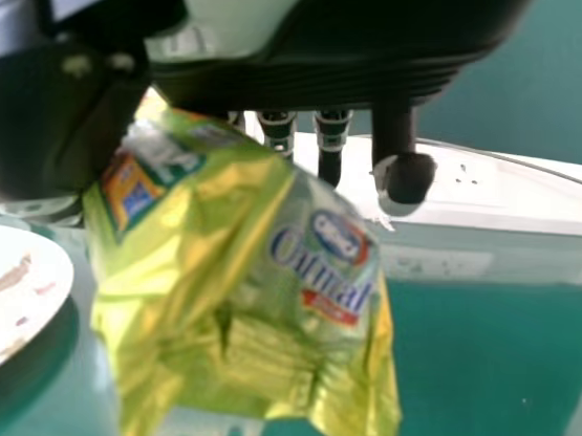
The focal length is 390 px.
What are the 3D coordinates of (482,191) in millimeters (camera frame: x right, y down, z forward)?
(246, -34, 473)

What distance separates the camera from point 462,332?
0.26m

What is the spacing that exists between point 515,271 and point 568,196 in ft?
0.70

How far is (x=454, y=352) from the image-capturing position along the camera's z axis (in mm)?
235

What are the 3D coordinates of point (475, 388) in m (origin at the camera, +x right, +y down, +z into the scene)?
(0.107, 0.100, 0.204)

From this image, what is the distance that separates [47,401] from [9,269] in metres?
0.11

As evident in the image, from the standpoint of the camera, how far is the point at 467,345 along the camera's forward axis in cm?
24.2

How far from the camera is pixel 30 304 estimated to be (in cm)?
19.7

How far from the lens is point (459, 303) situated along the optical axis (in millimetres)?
294

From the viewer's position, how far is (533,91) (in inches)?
19.70

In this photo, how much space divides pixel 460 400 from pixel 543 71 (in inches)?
20.29

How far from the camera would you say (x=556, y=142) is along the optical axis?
514 millimetres

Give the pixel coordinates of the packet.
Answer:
[242, 278]

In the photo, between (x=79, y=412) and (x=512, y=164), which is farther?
(x=512, y=164)

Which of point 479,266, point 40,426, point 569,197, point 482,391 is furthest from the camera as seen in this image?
point 569,197

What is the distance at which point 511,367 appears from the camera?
219 millimetres

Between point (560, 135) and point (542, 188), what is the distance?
11.4 cm

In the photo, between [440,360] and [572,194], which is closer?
[440,360]
